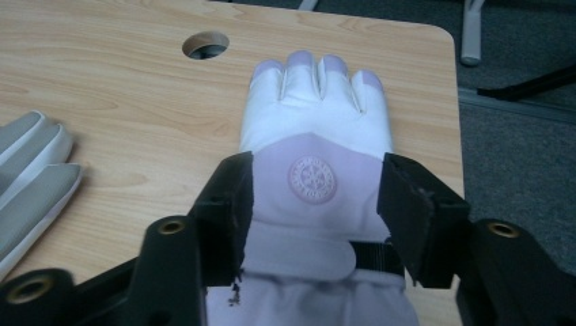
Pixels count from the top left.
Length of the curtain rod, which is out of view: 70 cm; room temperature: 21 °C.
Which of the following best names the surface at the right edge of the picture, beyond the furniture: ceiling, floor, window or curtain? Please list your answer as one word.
Floor
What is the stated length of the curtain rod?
The stated length of the curtain rod is 70 cm.
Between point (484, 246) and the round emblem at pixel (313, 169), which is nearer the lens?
Point (484, 246)
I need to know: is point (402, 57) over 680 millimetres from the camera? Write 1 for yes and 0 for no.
0
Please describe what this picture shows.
A white and pale purple glove lies on a light wooden table between the dark jaws of a gripper, with part of another grey and white item at the left and a dark floor beyond the table.
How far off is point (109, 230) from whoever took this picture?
Approx. 197 millimetres
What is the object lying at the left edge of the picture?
It appears to be part of a grey and white glove.
